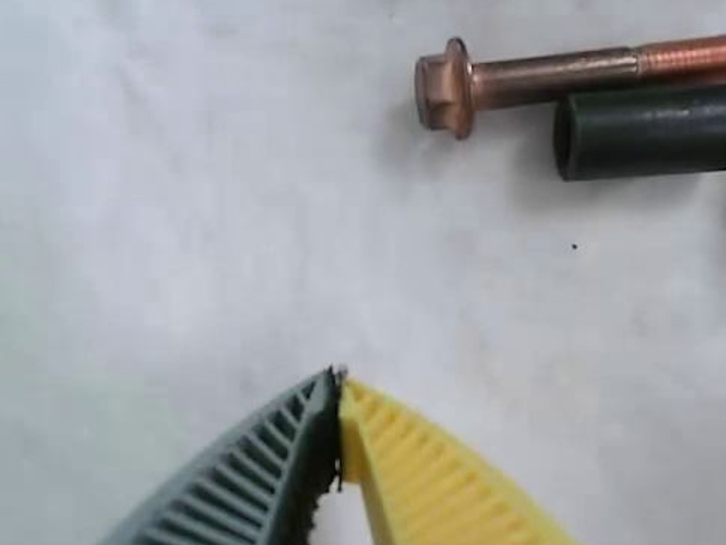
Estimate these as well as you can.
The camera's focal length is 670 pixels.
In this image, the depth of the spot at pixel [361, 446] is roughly 4.5 in.
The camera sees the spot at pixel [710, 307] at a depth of 5.6 in.
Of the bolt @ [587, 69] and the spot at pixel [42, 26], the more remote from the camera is the spot at pixel [42, 26].
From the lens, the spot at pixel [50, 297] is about 6.3 in away.
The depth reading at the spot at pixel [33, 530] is 5.9 in.
